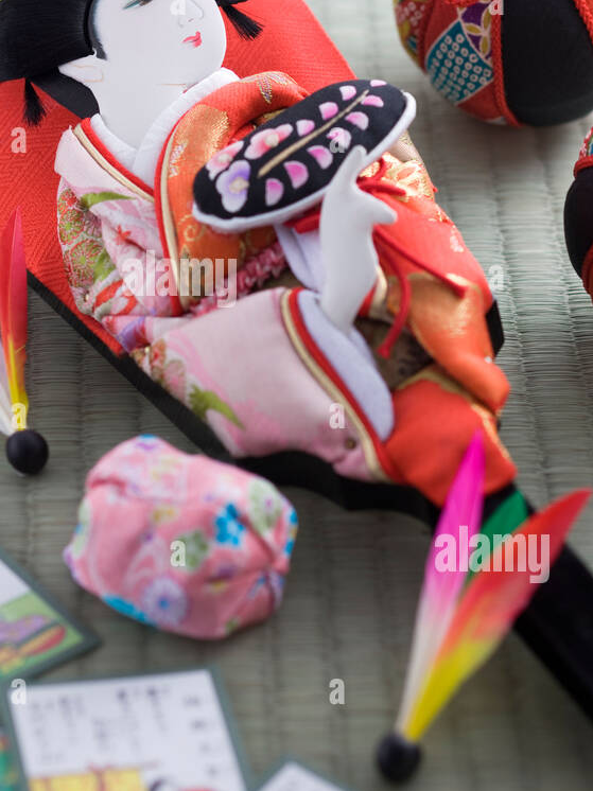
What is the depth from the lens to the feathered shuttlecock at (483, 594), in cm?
60.6
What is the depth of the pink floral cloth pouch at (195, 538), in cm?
62.4
